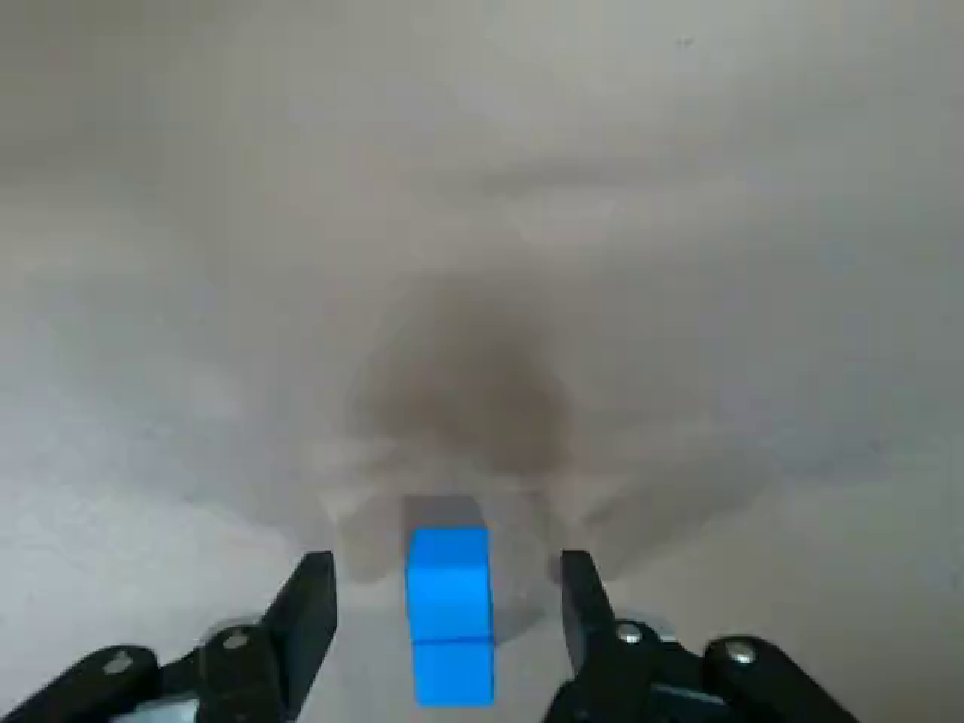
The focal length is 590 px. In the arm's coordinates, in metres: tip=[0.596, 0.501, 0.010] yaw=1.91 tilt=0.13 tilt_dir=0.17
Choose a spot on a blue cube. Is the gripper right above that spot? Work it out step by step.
Blue cube: pixel (449, 618)
Spot straight below the gripper: (452, 568)
Gap right in the picture ≈ 0.001 m
Gap up in the picture ≈ -0.001 m
Picture right, in the arm's axes = (cos(yaw), sin(yaw)) = (cos(1.91), sin(1.91)) = (-0.333, 0.943)
Picture up, in the arm's axes = (-sin(yaw), cos(yaw)) = (-0.943, -0.333)
Move = gap right × picture right + gap up × picture up = 0.001 × (-0.333, 0.943) + (-0.001) × (-0.943, -0.333) = (0.001, 0.001) m
New position = tip + move = (0.596, 0.501) + (0.001, 0.001) = (0.597, 0.502) m
Distance to move = √(0.001² + 0.001²) = 0.001 m
Lined up (within 0.02 m)? 0.001 < 0.02, so yes
